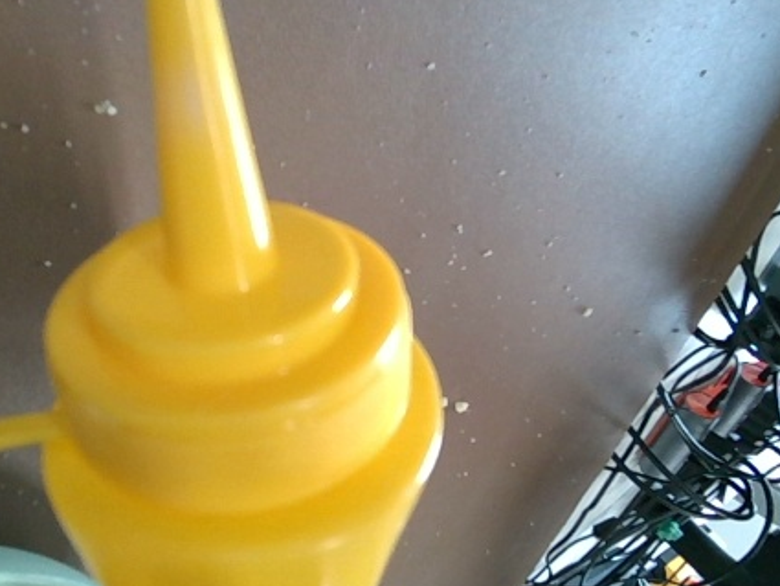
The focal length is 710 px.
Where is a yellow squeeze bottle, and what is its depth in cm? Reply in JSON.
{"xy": [243, 458], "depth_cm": 11.2}
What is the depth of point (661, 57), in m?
0.24
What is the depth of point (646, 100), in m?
0.25
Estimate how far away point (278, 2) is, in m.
0.15
